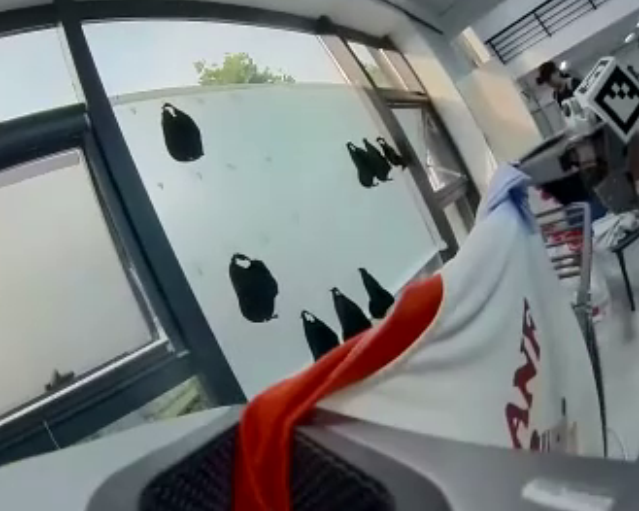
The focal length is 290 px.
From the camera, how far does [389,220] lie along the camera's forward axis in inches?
66.21

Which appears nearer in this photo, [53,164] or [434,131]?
[53,164]

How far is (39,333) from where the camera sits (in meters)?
0.586

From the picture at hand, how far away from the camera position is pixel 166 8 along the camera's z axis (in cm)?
104.7

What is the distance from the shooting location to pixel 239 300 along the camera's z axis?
974 millimetres

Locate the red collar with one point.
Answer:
(286, 434)

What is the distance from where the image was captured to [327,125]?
61.49 inches

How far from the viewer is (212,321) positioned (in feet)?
2.933

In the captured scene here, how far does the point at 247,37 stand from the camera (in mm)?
1391

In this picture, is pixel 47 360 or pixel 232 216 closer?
pixel 47 360

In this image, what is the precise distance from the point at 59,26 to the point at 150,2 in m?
0.489

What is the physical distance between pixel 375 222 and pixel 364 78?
3.394 ft

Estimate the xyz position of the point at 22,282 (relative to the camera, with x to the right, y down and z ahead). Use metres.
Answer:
(-0.843, 0.076, 0.575)

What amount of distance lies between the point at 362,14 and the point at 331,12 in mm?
335

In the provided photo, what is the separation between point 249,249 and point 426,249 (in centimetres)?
124.3

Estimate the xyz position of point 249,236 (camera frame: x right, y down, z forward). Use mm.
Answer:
(-256, -74, 1066)

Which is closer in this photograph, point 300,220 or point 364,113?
point 300,220

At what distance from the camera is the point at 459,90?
92.14 inches
